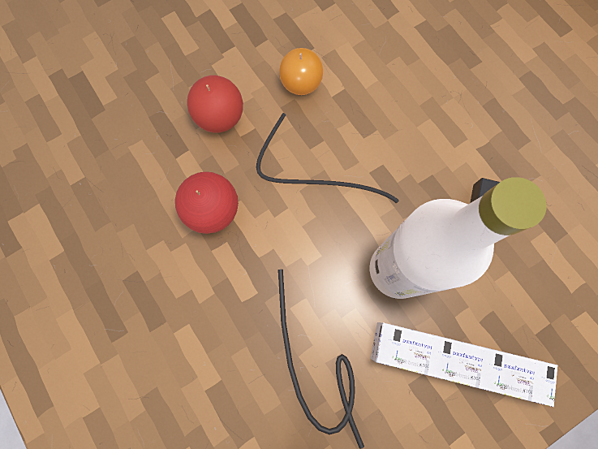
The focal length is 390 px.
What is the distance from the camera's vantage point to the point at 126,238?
1.743 ft

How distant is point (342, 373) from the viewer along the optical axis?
1.587ft

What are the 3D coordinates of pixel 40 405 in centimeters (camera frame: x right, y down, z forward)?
(-32.2, 22.5, 48.4)

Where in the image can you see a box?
(465, 364)

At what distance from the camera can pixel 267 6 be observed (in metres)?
0.611

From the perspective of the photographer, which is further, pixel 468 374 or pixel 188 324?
pixel 188 324

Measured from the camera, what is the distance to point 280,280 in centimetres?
50.6

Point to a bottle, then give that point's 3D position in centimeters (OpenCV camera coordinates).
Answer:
(453, 239), at (11.0, 1.1, 28.0)

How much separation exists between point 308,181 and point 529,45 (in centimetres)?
38.8

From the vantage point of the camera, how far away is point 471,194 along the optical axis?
1.748 ft

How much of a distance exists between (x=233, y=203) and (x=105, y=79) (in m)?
0.301

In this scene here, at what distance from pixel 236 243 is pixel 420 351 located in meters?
0.264

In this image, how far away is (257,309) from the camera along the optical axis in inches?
19.86

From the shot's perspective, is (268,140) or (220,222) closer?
(220,222)

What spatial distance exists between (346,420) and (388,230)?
24.1cm

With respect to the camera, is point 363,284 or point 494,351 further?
point 363,284

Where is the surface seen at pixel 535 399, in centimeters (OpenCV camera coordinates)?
(26.1, 19.4, 43.3)

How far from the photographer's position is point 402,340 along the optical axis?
0.451 m

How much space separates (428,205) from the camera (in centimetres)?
32.9
